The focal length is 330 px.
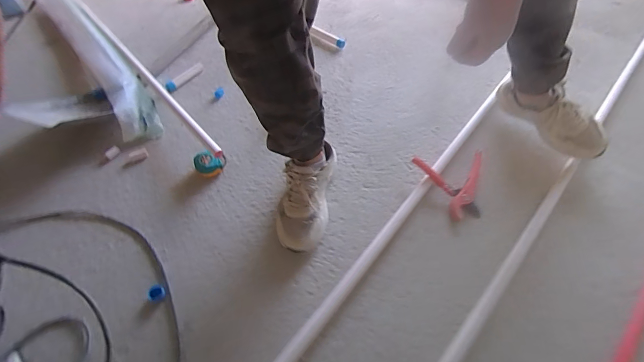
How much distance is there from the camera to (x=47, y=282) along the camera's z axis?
0.702 m

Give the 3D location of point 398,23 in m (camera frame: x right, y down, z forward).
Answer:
(0.302, -0.625, 1.320)

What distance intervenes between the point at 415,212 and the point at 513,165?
0.309 m

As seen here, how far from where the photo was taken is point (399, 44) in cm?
120.4

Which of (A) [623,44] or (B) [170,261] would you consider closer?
(B) [170,261]

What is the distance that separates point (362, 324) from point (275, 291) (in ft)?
0.614

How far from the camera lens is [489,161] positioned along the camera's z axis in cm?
86.5

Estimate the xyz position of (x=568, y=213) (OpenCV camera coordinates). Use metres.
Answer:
(0.595, 0.079, 0.801)

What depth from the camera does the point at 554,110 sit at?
82.2 cm

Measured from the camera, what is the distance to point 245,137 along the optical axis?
92.4 centimetres

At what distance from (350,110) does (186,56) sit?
58.0 cm

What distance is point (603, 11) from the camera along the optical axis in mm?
1343

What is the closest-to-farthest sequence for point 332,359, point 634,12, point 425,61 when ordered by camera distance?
point 332,359 → point 425,61 → point 634,12

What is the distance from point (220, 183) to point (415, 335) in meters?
0.563

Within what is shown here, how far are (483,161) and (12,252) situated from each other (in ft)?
3.550

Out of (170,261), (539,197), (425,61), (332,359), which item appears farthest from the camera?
(425,61)

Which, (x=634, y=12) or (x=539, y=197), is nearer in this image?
(x=539, y=197)

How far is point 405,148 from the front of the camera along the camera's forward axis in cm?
90.7

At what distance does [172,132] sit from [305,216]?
1.603 feet

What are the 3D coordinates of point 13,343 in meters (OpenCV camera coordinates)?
(-0.570, 0.299, 0.615)

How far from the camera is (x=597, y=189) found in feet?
2.763

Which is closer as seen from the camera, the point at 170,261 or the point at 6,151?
the point at 170,261

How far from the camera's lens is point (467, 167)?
86.8cm
